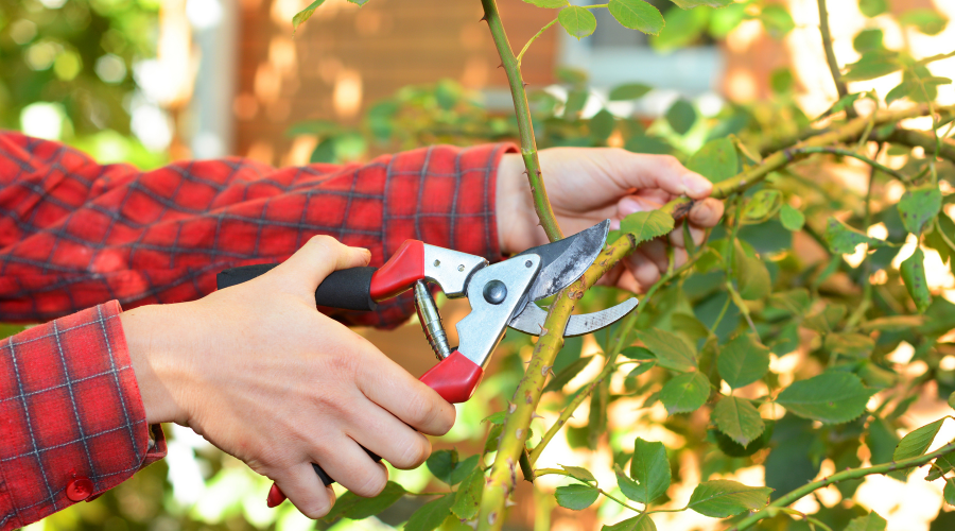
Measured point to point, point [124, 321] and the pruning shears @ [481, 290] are 0.164 meters apart.
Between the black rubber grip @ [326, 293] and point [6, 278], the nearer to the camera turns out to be the black rubber grip @ [326, 293].
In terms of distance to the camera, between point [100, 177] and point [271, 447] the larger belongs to point [100, 177].
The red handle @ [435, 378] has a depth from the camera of 0.377 meters.
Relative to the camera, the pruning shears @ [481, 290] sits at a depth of 0.400 meters.
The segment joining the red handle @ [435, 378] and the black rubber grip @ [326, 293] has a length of 0.066 meters.
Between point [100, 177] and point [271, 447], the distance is 0.325 meters.
